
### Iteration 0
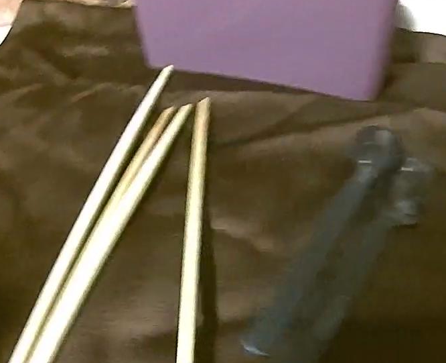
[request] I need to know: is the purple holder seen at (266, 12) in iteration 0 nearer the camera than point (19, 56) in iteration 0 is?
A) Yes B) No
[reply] A) Yes

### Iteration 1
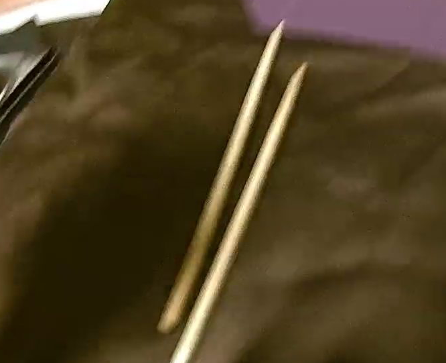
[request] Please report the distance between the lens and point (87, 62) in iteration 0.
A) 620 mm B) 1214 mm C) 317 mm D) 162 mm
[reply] C) 317 mm
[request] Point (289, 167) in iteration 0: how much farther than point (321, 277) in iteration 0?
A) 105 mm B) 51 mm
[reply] B) 51 mm
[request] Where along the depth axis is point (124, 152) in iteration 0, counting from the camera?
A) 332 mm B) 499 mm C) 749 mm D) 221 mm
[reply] D) 221 mm
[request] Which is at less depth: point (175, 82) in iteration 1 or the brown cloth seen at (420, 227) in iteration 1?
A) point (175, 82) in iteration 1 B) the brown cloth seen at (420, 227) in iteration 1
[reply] B) the brown cloth seen at (420, 227) in iteration 1
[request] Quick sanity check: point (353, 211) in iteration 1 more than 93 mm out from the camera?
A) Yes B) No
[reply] A) Yes
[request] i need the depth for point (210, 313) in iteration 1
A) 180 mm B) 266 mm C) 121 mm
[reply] A) 180 mm
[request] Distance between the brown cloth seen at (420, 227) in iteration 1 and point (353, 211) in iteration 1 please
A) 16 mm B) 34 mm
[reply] B) 34 mm
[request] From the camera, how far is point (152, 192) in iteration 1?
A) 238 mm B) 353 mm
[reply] A) 238 mm
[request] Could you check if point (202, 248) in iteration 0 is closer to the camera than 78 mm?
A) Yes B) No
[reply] B) No
